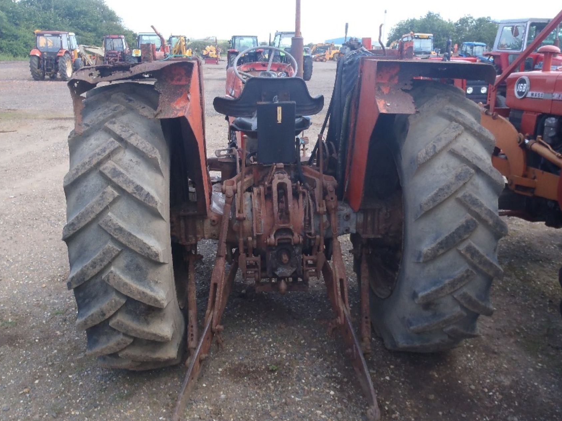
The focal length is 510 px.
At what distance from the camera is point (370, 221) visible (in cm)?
310

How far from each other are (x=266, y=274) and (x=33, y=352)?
1.50 metres

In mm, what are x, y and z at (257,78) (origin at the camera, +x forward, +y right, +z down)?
(3122, -146, -818)

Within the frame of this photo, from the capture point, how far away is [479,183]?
2.41 meters

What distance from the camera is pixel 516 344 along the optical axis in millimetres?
3201

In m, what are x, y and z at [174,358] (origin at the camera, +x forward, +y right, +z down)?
(2.56, -0.53, 0.74)

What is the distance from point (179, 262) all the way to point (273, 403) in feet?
3.75

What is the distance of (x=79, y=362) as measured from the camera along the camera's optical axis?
2.98 metres

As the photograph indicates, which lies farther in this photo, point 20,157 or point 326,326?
point 20,157

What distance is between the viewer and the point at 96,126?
246 cm

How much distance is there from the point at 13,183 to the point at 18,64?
3452 cm

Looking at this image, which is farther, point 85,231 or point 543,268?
point 543,268

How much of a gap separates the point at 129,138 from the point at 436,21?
5097 cm

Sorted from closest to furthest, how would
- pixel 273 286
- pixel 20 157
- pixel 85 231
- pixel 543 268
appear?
pixel 85 231 < pixel 273 286 < pixel 543 268 < pixel 20 157

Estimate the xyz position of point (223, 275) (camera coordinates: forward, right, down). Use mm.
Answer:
(2849, -325, 363)

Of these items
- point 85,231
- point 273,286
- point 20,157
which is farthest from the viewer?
point 20,157

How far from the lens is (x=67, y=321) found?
11.3ft

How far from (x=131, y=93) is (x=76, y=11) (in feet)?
181

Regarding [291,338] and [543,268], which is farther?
[543,268]

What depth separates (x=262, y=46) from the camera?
406cm

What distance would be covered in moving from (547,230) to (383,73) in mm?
3630

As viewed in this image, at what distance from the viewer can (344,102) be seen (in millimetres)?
3363

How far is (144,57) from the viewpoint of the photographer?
9.84 ft
